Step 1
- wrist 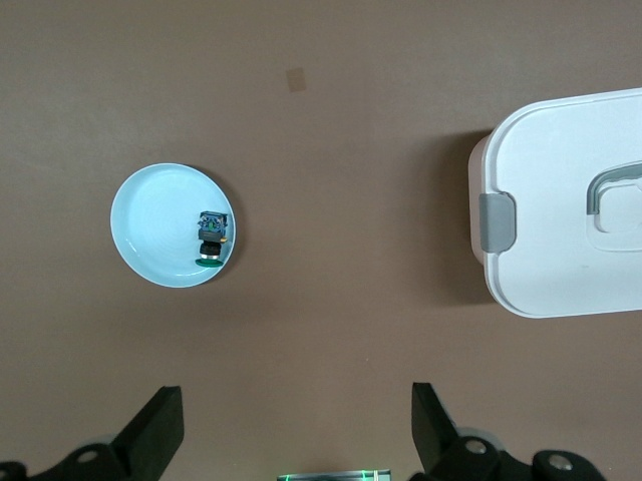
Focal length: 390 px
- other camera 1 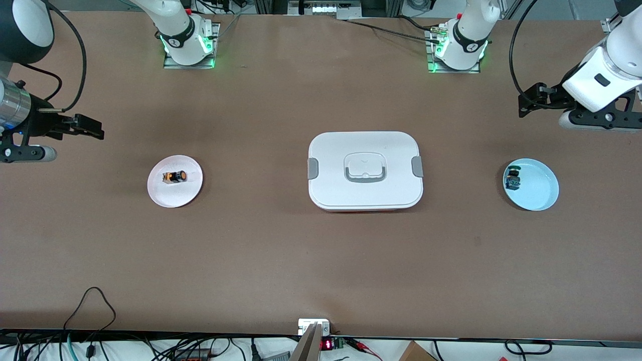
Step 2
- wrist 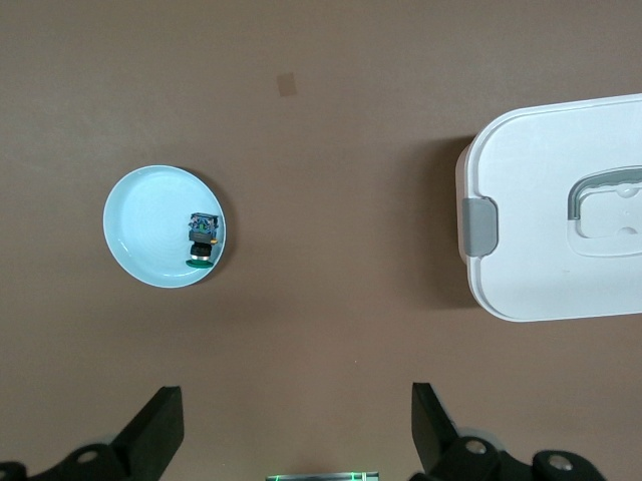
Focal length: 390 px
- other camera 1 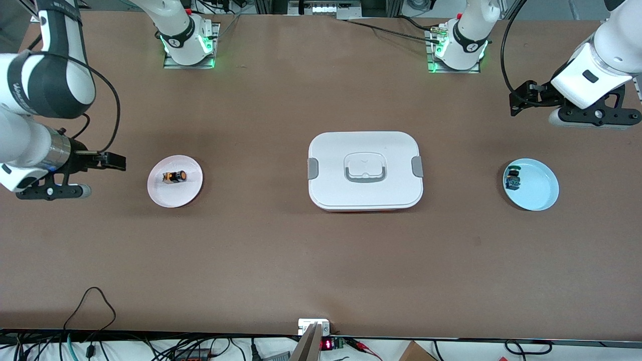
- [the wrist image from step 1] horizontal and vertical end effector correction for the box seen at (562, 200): 0.26 m to the right; 0.09 m up
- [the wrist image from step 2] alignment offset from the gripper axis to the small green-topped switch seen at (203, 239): 0.17 m to the left; 0.03 m up
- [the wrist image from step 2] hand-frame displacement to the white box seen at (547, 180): 0.25 m to the right; 0.11 m up; 0.25 m forward
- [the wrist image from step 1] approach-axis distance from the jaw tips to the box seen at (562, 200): 0.25 m
